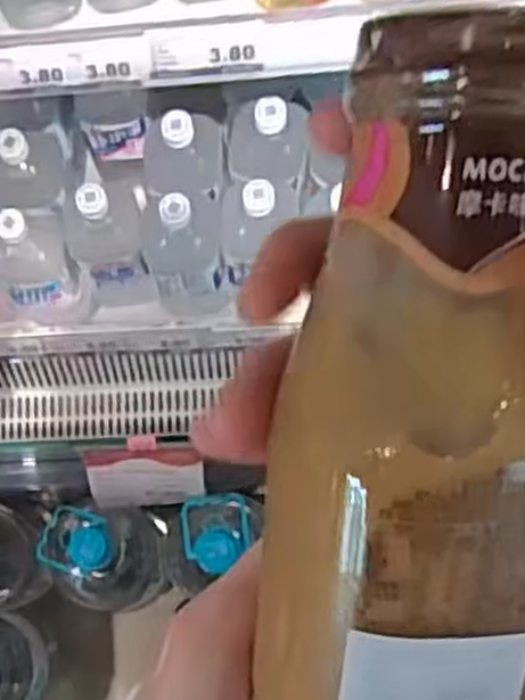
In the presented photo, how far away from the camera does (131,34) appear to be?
750 millimetres

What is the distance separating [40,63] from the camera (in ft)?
2.49

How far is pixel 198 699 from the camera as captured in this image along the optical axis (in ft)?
0.68

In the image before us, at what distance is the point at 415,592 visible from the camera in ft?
0.54

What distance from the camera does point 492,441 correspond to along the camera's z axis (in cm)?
16.5

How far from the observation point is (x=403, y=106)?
0.557 ft

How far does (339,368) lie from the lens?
17.8 centimetres

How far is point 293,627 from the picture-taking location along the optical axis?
18.7 centimetres
